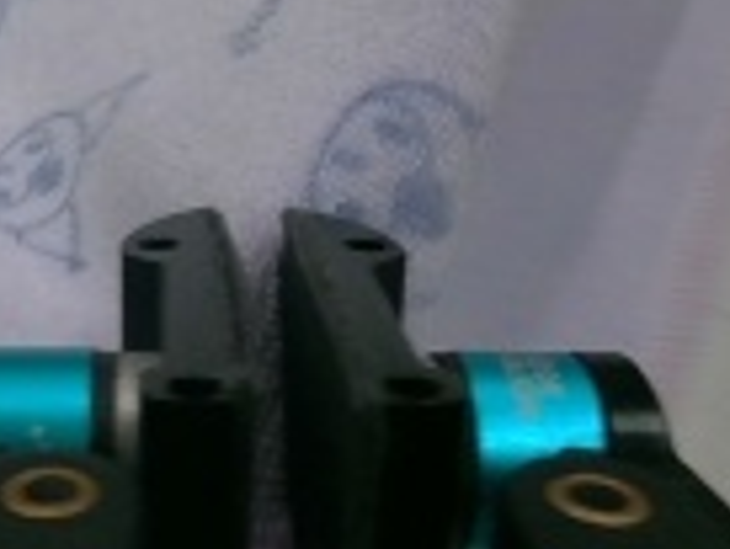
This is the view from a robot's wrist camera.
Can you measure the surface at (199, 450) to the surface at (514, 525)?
2.2 cm

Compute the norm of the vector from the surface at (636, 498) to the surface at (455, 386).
1.5 cm

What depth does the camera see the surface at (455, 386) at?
8.5 cm

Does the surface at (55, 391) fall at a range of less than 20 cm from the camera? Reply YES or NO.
YES

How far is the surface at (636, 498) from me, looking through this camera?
7.6 cm

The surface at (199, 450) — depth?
8.0 cm

